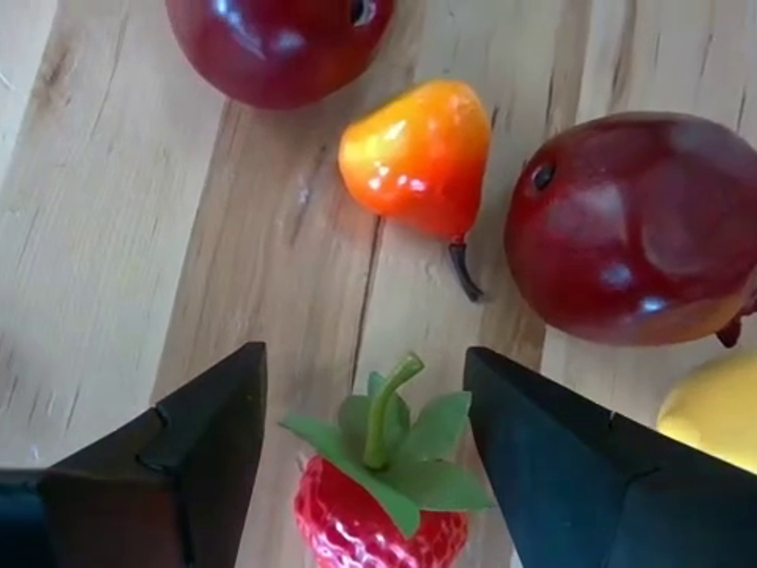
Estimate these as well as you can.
Gust hitting the yellow lemon on its centre-facing side: would it move left or right in the photo?
Right.

Is it accurate to tell a viewer of this photo that the small orange pear-shaped fruit near (421, 155) sits on the right side of the yellow lemon?
No.

To move the dark red fruit near (642, 224) farther from the frame's centre, would a left or right pan of the camera help?
Left.

If you nudge a selection box from the strawberry near (379, 483) to the dark red fruit near (642, 224) on this image using arrow keys, do you press right or left?
Right.

